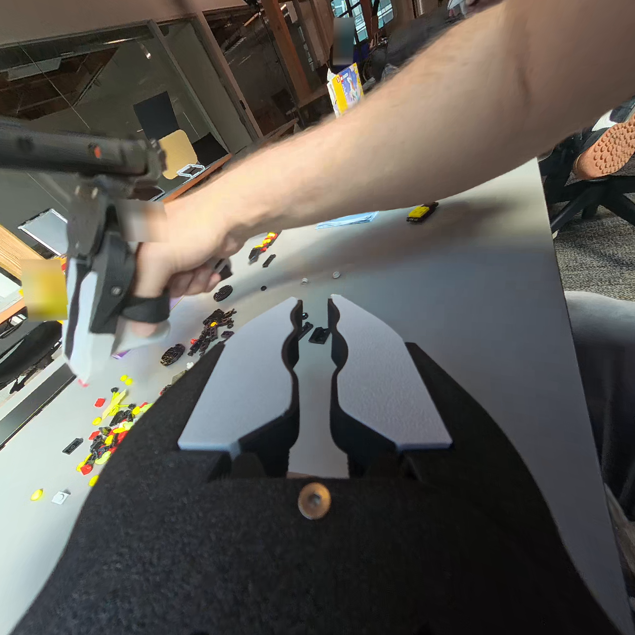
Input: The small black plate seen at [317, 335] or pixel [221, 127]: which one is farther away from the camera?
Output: Probably pixel [221, 127].
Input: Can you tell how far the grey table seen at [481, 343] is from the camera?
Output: It's 17.2 cm away.
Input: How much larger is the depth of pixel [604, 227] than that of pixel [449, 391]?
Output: Estimated 98.4 cm.
